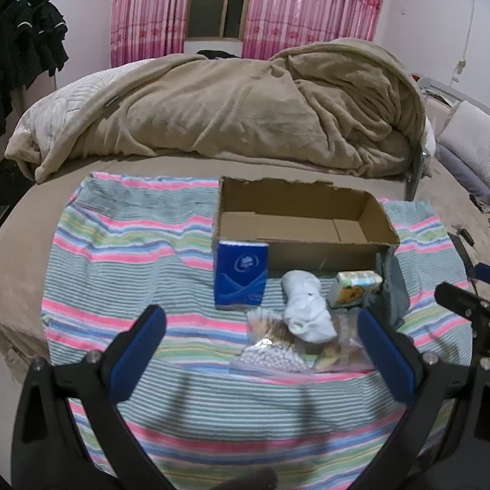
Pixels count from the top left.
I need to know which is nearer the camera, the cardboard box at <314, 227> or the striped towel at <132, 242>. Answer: The striped towel.
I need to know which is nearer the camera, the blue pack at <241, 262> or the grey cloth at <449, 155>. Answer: The blue pack.
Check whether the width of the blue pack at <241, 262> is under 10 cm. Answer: Yes.
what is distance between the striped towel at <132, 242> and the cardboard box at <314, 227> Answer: 11.5 in.
